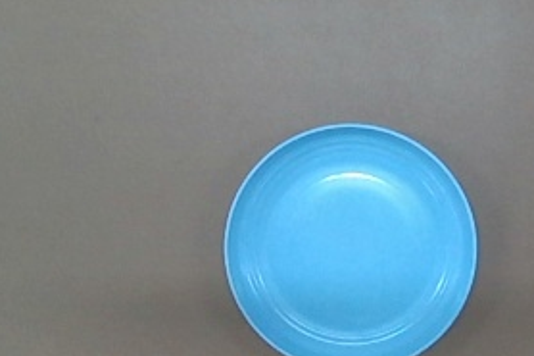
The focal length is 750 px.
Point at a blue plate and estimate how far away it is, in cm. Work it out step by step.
Pixel: (352, 241)
Opposite edges: (225, 249), (475, 249)
Size in the image = 475 - 225 = 250 px
Actual size: about 19.7 cm
Distance = focal length * actual size / size in the image = 750 * 19.7 / 250 = 59.1 cm
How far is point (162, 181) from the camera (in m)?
0.605
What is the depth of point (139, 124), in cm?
59.9
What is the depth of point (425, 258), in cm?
60.5
